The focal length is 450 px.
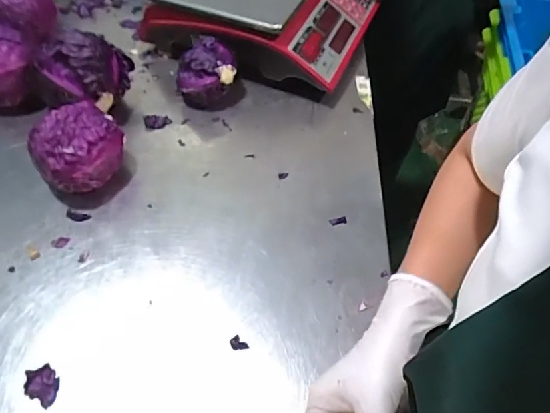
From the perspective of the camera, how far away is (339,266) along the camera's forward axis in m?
0.52

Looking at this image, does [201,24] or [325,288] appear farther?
[201,24]

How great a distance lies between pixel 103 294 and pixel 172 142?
22.1 cm

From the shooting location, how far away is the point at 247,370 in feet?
1.46

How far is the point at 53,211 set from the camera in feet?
1.76

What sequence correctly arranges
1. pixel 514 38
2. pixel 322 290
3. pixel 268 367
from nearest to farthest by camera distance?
pixel 268 367
pixel 322 290
pixel 514 38

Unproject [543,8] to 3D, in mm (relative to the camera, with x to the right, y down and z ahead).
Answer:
(466, -344, 791)

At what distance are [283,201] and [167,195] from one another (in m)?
0.14

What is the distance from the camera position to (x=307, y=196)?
574 mm

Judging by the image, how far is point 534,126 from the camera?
244 millimetres

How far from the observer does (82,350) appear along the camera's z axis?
0.45m

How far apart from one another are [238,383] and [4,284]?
268 millimetres

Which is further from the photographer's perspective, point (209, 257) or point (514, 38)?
point (514, 38)

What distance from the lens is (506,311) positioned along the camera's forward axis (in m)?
0.21

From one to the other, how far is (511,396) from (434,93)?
107.7 cm

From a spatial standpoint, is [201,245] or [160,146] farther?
[160,146]

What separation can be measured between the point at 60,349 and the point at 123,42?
0.51 metres

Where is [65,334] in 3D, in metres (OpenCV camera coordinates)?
(-0.209, 0.128, 0.453)

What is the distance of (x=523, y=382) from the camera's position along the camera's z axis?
20.2 centimetres

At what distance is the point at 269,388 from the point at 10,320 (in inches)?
10.57

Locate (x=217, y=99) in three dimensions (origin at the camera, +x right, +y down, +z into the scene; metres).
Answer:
(-0.080, -0.148, 0.630)

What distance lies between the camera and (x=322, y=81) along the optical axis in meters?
0.64

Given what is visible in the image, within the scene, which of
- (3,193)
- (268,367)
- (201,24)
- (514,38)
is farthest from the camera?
(514,38)
